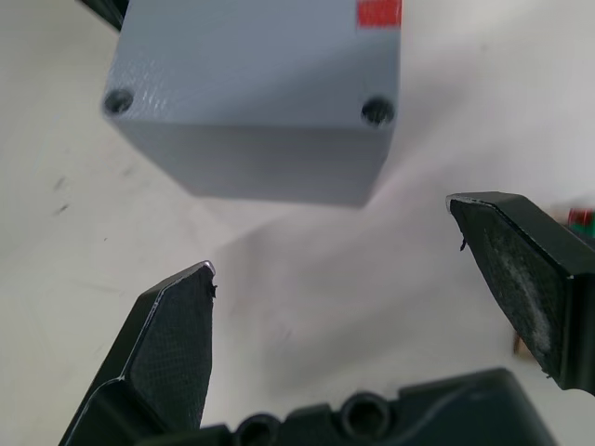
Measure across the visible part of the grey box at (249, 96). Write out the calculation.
True span: about 6.5 cm
Opposite edges: (105, 89), (397, 104)
Span in the image = sqrt((397 - 105)^2 + (104 - 89)^2) = 292 px
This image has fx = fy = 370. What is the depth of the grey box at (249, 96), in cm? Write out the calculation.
Distance from the camera = focal length * true span / span in the image = 370 * 6.5 / 292 = 8.2 cm
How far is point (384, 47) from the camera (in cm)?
8.0
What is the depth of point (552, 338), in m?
0.066
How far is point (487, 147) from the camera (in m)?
0.132
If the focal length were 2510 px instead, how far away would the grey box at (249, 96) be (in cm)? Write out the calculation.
Distance from the camera = focal length * true span / span in the image = 2510 * 6.5 / 292 = 55.9 cm
